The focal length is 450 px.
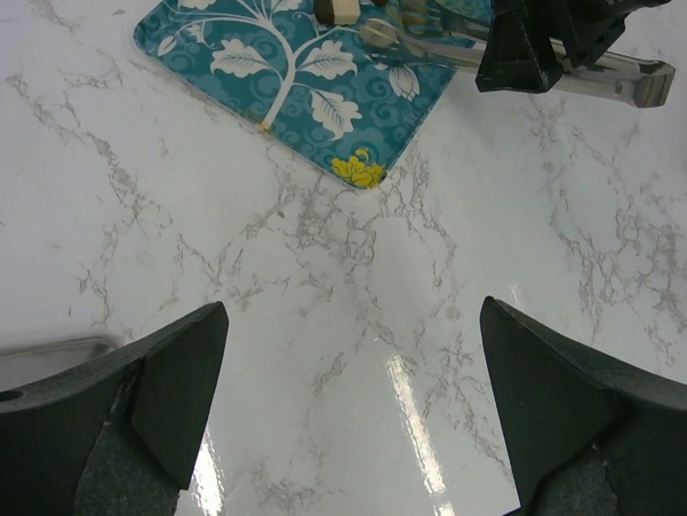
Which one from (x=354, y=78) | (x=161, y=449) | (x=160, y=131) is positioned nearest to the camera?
(x=161, y=449)

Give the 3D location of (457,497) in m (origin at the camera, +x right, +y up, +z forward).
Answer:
(0.093, -0.194, 0.358)

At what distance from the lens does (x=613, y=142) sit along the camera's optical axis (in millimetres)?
482

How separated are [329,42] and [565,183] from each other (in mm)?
281

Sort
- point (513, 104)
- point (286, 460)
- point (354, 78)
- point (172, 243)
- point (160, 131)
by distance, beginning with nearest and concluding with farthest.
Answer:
point (286, 460)
point (172, 243)
point (160, 131)
point (354, 78)
point (513, 104)

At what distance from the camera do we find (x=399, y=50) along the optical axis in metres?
0.439

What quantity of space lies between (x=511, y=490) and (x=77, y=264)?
1.308 feet

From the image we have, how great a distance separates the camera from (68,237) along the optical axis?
0.363m

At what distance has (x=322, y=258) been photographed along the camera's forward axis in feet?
1.289

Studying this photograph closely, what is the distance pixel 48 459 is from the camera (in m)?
0.066

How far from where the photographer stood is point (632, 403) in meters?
0.065

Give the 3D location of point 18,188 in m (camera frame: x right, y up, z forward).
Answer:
(-0.264, 0.057, 0.367)

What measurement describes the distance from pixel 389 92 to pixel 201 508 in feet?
1.302

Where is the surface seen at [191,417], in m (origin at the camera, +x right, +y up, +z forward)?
(-0.040, -0.042, 0.119)

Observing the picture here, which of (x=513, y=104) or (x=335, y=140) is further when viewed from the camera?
(x=513, y=104)

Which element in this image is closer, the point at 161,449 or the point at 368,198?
the point at 161,449

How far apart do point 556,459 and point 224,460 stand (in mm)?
301

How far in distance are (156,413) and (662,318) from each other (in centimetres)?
49.2

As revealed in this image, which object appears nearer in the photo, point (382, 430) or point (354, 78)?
point (382, 430)

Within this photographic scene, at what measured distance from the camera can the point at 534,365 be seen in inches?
4.02

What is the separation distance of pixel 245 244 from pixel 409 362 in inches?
6.80

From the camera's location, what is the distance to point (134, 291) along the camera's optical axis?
0.360 meters

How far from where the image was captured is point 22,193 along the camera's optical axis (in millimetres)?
366
